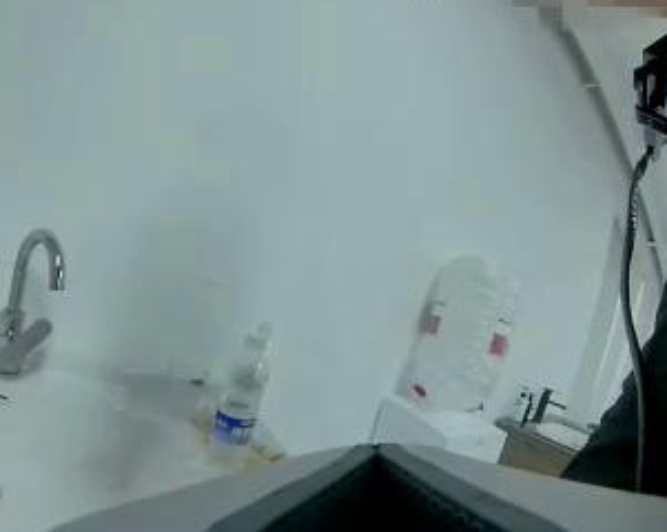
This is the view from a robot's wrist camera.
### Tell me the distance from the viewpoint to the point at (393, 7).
It's 0.89 meters away.

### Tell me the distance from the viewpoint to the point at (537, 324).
It's 1.48 meters away.

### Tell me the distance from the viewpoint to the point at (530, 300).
It's 1.42 meters away.

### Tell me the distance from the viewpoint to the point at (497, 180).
It's 1.21 meters away.

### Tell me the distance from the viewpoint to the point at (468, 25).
It's 1.06 meters away.

